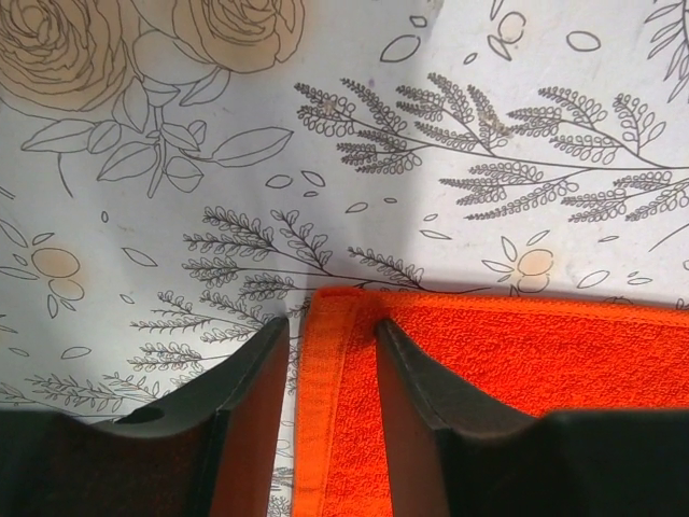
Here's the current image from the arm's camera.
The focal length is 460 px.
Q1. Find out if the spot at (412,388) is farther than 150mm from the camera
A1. No.

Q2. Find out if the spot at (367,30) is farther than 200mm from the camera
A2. No.

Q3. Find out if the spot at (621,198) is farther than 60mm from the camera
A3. Yes.

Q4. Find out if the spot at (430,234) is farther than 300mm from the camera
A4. No.

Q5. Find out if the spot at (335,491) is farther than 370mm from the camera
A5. No.

